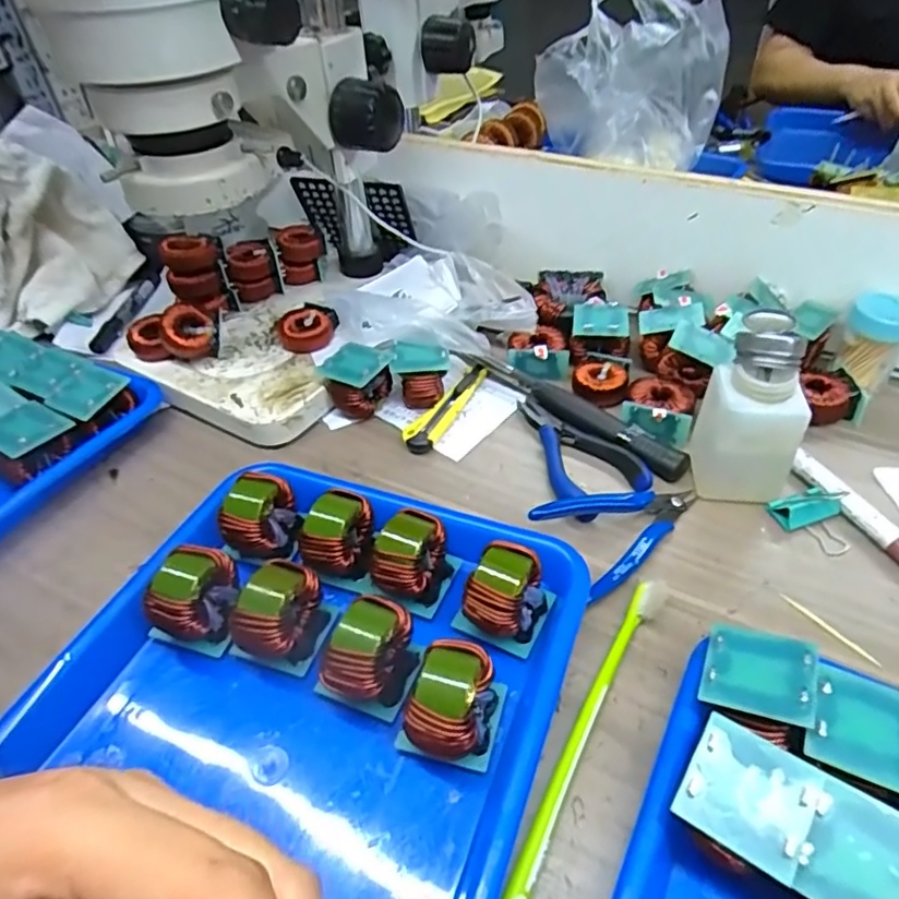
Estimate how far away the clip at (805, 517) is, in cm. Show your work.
Edges: (767, 504), (849, 549)
Real span: about 6.1 cm
Span in pixels = sqrt((849 - 767)^2 + (549 - 504)^2) = 94 px
Focal length: about 630 px
Depth = focal length * real span / span in pixels = 630 * 6.1 / 94 = 40.9 cm
